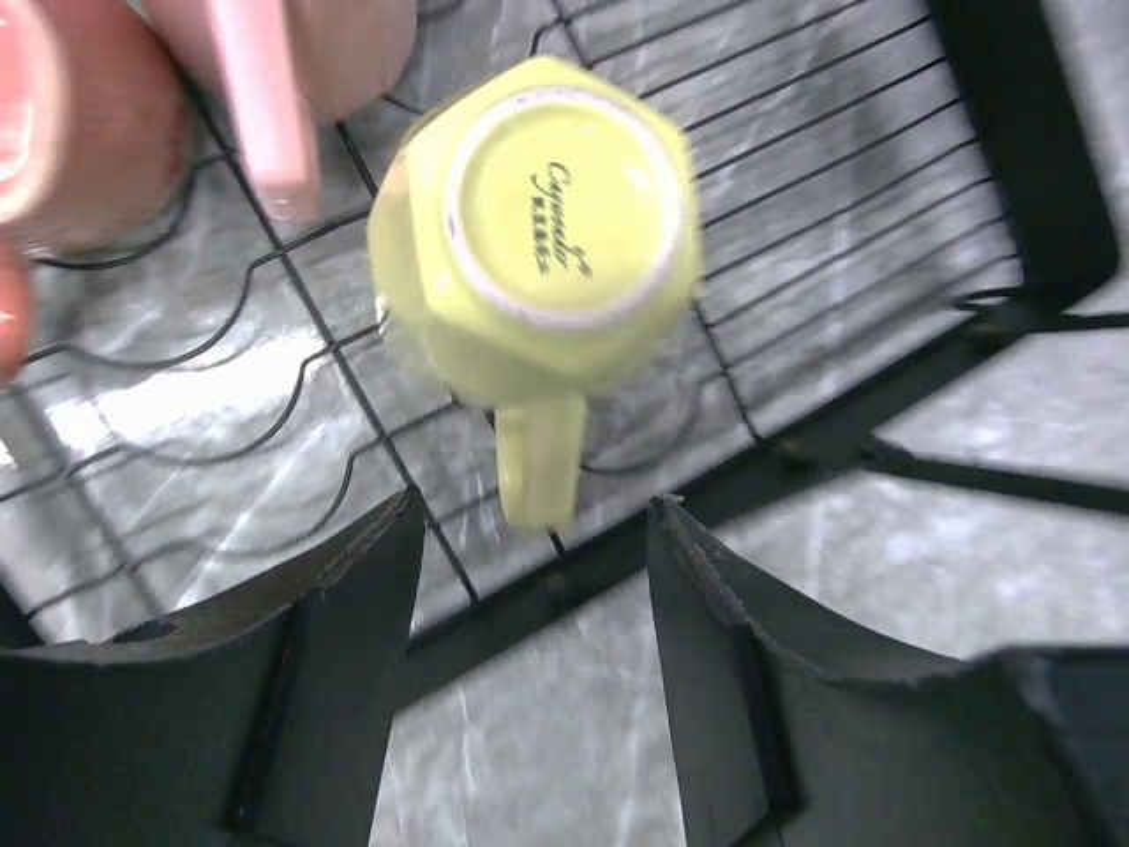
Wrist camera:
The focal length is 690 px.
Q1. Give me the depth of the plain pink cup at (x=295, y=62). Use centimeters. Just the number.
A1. 16

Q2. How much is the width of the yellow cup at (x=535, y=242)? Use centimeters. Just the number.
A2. 7

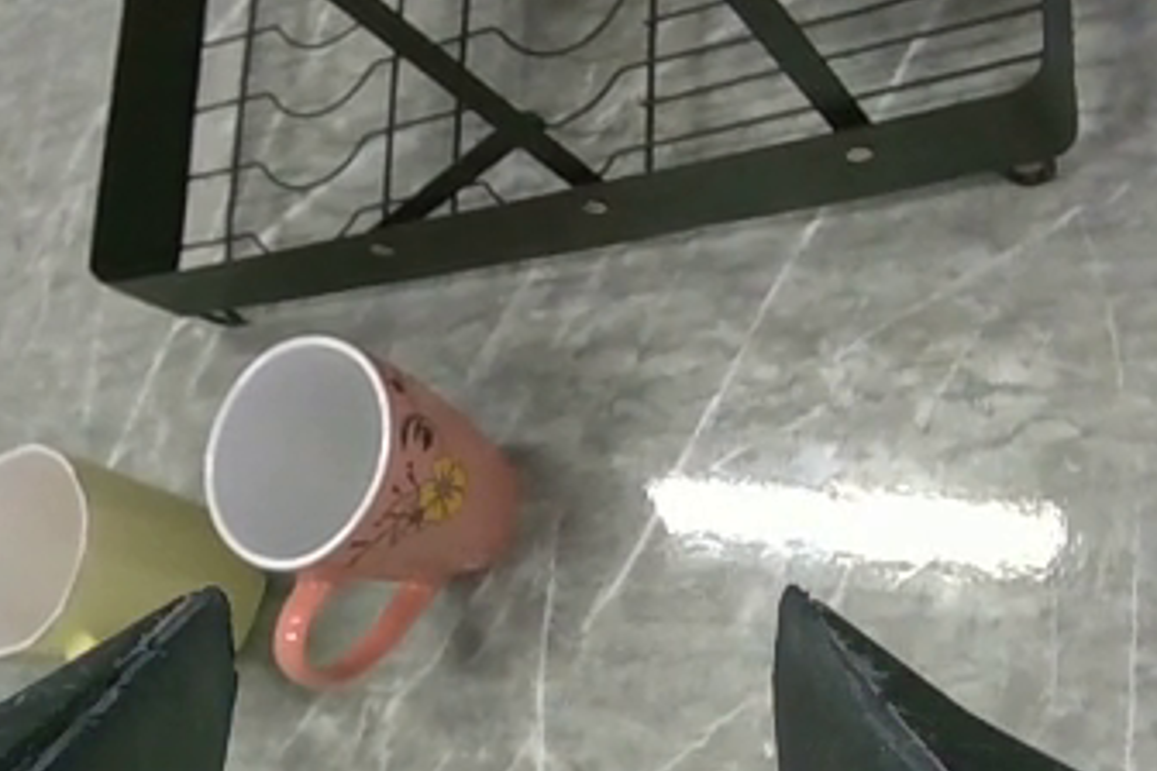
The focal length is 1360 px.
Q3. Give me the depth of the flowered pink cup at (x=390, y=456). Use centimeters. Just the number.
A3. 44

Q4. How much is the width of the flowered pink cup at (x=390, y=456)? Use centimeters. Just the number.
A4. 11

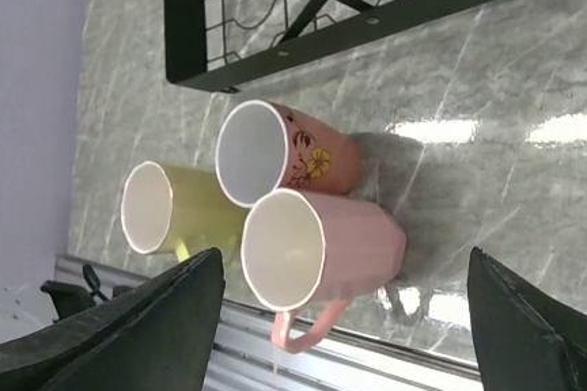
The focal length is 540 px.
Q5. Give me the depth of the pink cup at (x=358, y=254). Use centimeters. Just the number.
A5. 36

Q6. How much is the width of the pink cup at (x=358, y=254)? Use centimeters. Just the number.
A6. 10

